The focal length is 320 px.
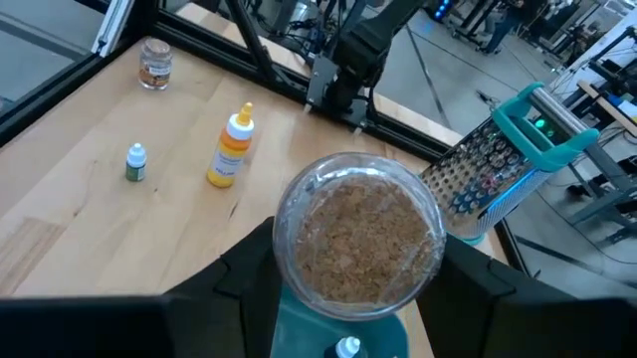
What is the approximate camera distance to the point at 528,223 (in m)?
2.526

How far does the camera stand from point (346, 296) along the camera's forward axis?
0.071m

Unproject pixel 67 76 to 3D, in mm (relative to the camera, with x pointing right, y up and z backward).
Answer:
(-324, 131, -415)

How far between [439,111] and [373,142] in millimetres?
2721

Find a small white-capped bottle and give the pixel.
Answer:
[346,347]

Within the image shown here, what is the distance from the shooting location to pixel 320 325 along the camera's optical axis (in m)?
0.339

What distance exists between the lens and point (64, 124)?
36.4cm

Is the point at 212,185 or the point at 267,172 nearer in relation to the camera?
the point at 212,185

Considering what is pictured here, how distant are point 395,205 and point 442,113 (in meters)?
3.296

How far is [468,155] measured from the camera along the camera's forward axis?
504 mm

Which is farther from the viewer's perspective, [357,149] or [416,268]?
[357,149]

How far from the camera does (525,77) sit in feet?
15.474

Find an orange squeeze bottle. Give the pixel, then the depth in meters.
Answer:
(231, 149), 0.361 meters

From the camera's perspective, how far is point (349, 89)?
1.919 feet

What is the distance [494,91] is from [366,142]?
4385 millimetres

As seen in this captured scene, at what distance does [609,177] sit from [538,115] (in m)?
2.937

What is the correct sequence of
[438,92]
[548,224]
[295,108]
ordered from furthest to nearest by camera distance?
[438,92], [548,224], [295,108]

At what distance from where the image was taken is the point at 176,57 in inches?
21.19

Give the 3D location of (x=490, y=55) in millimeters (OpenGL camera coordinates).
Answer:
(2678, 1893, -4989)
